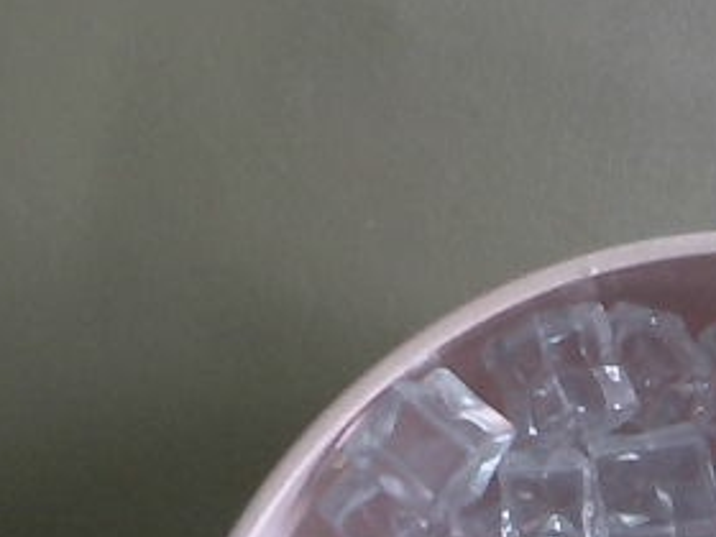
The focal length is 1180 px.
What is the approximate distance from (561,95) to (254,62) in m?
0.078

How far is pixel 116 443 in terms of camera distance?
11.66 inches

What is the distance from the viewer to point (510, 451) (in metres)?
0.243

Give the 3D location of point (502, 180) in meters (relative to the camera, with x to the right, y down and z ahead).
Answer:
(0.036, -0.022, 0.297)

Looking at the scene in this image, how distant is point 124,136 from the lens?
29.3 centimetres

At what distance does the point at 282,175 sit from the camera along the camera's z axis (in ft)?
0.967

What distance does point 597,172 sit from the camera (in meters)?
0.298

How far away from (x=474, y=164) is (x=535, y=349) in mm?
69

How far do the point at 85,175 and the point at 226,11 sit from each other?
53mm

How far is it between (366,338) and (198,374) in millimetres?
42

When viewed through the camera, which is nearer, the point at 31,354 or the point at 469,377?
the point at 469,377

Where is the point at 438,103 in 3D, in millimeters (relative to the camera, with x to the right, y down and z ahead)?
(20, -42, 295)

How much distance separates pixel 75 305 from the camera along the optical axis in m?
0.294

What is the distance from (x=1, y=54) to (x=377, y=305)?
112mm

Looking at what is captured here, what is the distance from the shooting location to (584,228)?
29.9 cm

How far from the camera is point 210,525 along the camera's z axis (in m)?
0.298

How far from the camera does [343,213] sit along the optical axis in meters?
0.296

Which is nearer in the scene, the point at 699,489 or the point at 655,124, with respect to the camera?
the point at 699,489

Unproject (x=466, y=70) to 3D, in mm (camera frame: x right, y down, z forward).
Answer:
(28, -50, 295)

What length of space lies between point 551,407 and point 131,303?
109 mm

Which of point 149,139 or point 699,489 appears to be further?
point 149,139
